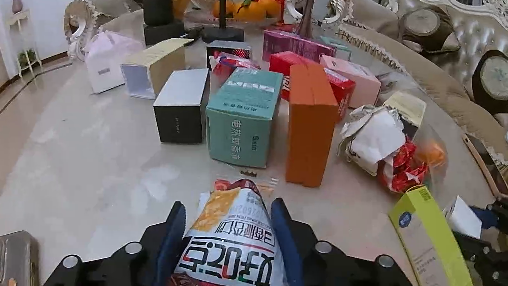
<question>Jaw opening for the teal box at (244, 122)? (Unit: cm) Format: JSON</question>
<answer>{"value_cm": 4.6}</answer>
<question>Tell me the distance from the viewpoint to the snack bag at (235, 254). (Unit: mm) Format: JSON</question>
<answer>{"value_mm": 83}</answer>
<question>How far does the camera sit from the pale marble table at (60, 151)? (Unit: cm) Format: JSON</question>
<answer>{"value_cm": 18.4}</answer>
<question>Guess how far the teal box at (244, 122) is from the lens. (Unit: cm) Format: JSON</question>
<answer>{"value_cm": 14.6}</answer>
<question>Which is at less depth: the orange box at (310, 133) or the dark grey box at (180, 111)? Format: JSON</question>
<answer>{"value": "orange box"}</answer>
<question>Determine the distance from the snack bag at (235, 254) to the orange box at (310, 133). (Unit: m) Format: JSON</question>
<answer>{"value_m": 0.084}</answer>
